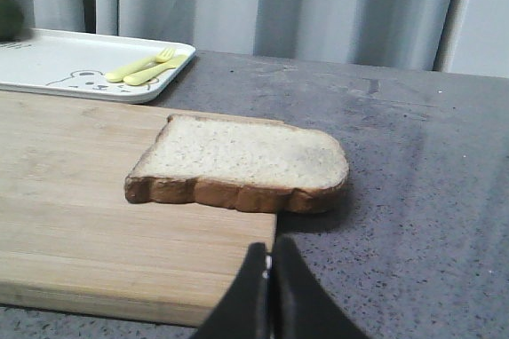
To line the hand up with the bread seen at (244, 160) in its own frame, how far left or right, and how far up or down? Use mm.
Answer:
It's 20 millimetres left and 36 millimetres down in the gripper's frame.
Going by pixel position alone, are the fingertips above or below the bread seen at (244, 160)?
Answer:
In the picture, the fingertips are below the bread seen at (244, 160).
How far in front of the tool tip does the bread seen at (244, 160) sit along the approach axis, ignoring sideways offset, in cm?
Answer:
17.6 centimetres along the approach axis.
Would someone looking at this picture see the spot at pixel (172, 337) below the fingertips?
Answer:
Yes.
